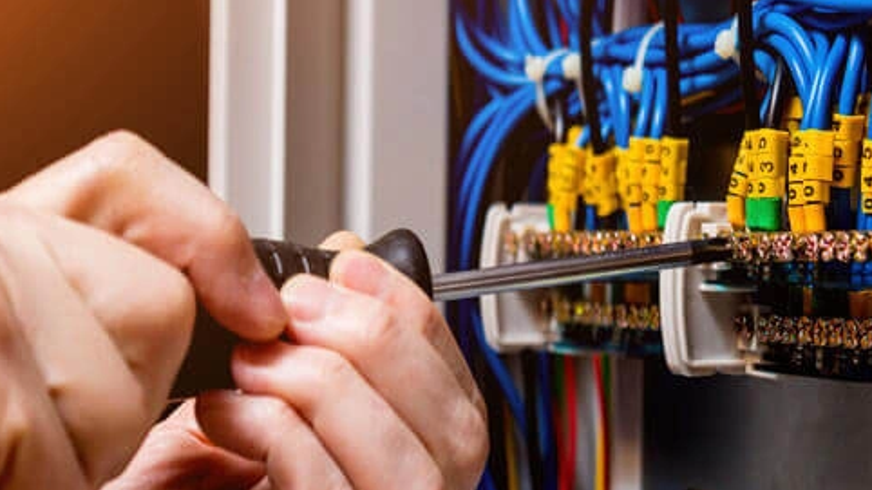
How much jaw opening does the screwdriver shaft at (578, 270) require? [mm] Digits only.
7
The length of the screwdriver shaft at (578, 270) is what? [mm] Digits only.
92
distance camera the terminal block at (775, 302)
[mm] Digits only.
663
How far away does the screwdriver shaft at (578, 270) sit from the point where this was shot? [mm] Digits only.
636
